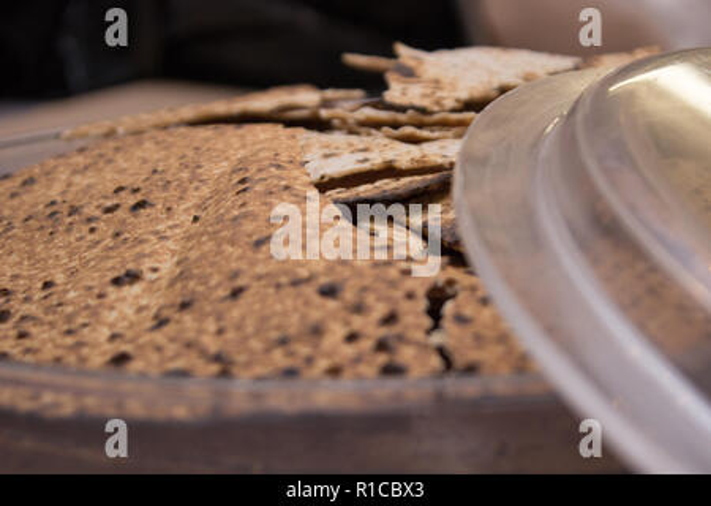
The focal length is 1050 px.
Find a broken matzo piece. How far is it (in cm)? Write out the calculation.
Pixel: (220, 111)
Endpoints: (62, 136), (362, 92)
Size in the image = sqrt((362 - 62)^2 + (136 - 92)^2) = 303 px
Actual size: about 14.0 cm
Distance = focal length * actual size / size in the image = 1050 * 14.0 / 303 = 48.5 cm
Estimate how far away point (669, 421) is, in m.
0.282
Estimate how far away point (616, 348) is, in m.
0.285
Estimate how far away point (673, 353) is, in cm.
29.1
